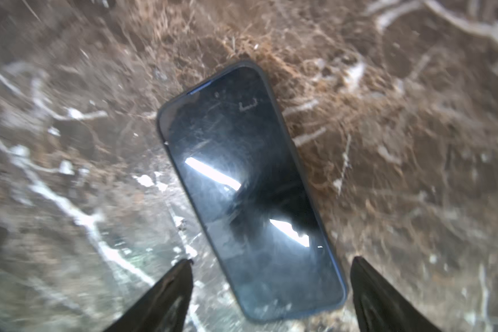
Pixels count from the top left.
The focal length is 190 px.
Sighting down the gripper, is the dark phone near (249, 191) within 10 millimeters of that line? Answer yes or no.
No

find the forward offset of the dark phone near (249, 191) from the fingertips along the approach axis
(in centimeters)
Roughly 3.2 centimeters ahead of the tips.

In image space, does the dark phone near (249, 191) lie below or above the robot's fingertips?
The dark phone near (249, 191) appears above the robot's fingertips in the frame.

